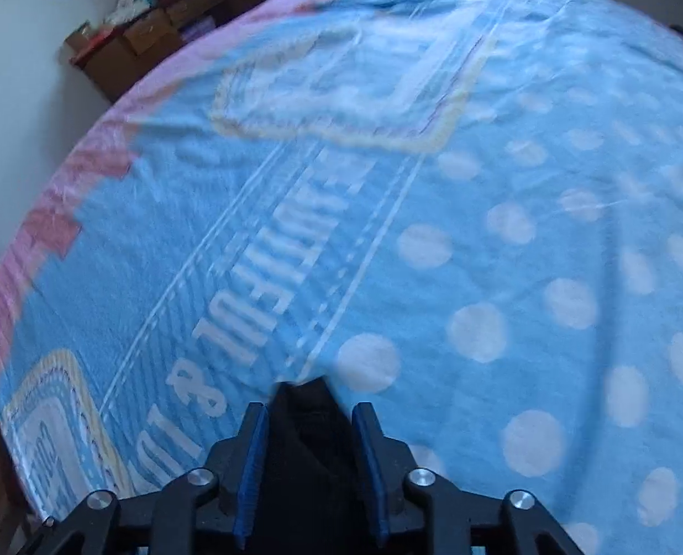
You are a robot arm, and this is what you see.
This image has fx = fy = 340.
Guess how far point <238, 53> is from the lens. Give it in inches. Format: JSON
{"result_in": 16.9}

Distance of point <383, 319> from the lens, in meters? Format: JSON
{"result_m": 0.170}

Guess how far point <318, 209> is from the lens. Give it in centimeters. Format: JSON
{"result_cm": 22.1}

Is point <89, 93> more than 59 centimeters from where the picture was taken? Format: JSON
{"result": true}

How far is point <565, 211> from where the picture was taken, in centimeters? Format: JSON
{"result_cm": 17.3}

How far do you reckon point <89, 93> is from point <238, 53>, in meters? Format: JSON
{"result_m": 1.877}

